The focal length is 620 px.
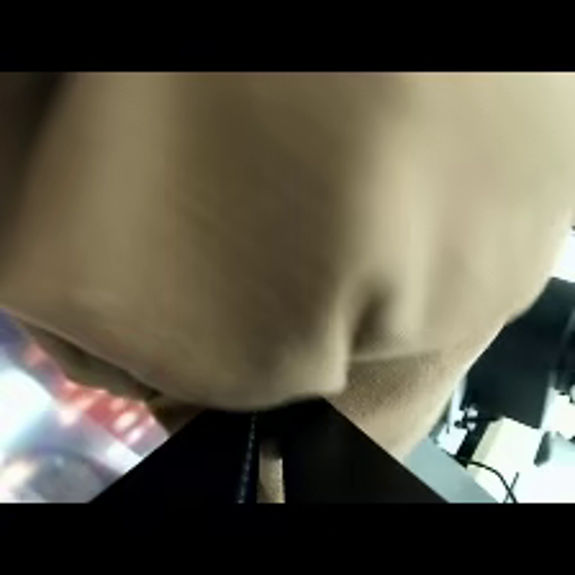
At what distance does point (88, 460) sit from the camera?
24.3cm

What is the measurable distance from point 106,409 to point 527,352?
37.9 cm

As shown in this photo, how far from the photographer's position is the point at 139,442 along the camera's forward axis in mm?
263

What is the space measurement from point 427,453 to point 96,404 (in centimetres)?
26.4

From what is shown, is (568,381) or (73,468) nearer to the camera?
(73,468)

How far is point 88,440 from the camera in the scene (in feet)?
0.78

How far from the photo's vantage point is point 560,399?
0.53 metres

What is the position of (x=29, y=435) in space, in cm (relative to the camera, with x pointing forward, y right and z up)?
(21.4, -8.3, -4.8)

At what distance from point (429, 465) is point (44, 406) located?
283 mm

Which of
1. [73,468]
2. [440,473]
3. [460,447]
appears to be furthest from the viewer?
[460,447]

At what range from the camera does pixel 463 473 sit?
410mm

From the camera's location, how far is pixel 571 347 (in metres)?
0.49

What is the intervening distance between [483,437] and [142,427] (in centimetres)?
56.5

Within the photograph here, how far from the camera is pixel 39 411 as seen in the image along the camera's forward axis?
21.4 cm

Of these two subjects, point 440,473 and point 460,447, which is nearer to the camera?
point 440,473

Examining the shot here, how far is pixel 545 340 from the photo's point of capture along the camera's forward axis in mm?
490

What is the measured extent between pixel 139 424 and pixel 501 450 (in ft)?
2.10

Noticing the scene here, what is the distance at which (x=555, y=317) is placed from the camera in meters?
0.49

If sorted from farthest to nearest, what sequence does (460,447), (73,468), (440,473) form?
1. (460,447)
2. (440,473)
3. (73,468)

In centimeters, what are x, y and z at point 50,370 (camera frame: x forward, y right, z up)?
(21.1, -7.4, -2.5)

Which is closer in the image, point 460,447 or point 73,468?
point 73,468

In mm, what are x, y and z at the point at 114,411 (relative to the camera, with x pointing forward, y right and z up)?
(243, -61, -45)
